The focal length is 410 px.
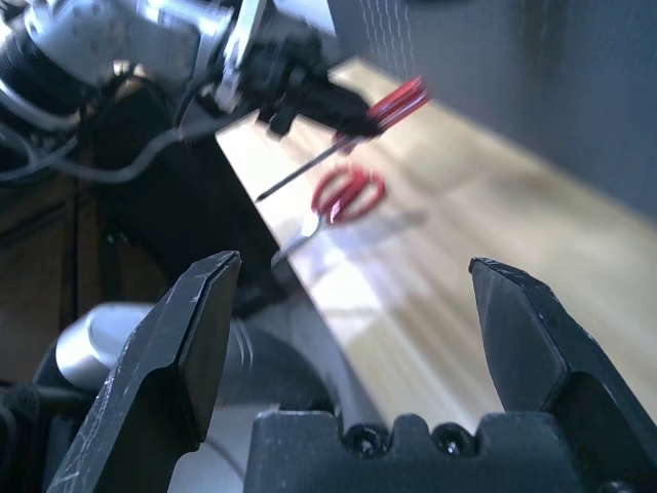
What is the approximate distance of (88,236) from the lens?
1688 millimetres

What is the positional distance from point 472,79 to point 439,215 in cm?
17.7

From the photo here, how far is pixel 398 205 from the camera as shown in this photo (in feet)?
1.50

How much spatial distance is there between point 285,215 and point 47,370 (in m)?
0.29

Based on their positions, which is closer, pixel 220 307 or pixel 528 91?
pixel 220 307

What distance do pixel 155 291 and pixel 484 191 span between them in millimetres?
1198

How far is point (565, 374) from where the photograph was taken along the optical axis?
0.257ft

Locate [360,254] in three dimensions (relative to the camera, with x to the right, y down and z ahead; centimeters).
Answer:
(4.3, 0.6, 42.8)

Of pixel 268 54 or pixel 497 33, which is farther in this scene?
pixel 497 33

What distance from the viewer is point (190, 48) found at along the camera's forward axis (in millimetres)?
300

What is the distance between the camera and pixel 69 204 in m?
1.89

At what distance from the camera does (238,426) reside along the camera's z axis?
1.01m

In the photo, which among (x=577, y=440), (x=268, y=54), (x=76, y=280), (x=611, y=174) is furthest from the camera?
(x=76, y=280)

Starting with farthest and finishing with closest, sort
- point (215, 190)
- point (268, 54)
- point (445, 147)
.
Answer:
point (215, 190), point (445, 147), point (268, 54)

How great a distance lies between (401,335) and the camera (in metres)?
0.35

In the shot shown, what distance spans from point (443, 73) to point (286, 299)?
808 mm

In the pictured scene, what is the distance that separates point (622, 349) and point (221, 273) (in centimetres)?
31.4

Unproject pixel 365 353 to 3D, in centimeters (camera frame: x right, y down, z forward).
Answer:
(4.0, 9.1, 35.4)

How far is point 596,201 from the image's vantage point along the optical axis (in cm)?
38.0

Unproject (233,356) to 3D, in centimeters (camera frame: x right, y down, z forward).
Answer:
(-9.1, 11.6, 43.6)

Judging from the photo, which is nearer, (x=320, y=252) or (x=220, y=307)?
(x=220, y=307)

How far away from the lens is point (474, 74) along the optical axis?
46.7 cm

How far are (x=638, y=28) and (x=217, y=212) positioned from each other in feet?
2.53
